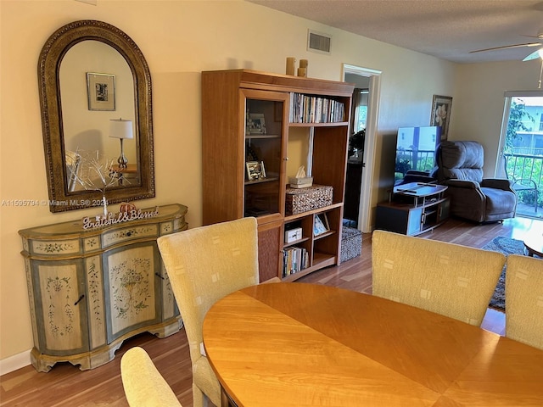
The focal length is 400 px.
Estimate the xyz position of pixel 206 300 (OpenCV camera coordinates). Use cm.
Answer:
(-28, 41, 172)

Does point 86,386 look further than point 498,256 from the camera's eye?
Yes

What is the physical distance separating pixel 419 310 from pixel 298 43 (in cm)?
278

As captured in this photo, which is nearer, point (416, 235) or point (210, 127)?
point (210, 127)

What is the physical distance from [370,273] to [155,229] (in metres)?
2.25

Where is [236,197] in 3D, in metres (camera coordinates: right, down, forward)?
(-0.25, -0.04, 2.85)

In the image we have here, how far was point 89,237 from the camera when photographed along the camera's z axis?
7.19 ft

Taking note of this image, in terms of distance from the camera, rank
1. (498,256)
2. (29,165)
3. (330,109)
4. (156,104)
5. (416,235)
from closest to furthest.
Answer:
1. (498,256)
2. (29,165)
3. (156,104)
4. (330,109)
5. (416,235)

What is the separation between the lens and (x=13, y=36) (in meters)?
2.04

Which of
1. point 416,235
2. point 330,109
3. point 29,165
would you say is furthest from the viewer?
point 416,235

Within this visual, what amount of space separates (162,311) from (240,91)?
1532 mm

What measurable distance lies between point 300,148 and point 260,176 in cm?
100

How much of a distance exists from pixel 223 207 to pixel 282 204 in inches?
21.0

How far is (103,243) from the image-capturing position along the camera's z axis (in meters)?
2.26

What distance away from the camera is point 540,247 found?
319cm

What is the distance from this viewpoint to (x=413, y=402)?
41.4 inches

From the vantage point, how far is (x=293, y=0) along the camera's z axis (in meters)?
3.06

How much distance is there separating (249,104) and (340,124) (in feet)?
3.96

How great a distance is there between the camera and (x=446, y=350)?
4.29ft

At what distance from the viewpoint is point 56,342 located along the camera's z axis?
2.24 m

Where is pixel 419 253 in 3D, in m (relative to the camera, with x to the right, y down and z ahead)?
(0.64, 0.22, 1.76)

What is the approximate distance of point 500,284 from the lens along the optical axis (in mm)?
3682

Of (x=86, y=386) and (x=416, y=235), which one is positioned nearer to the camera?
(x=86, y=386)
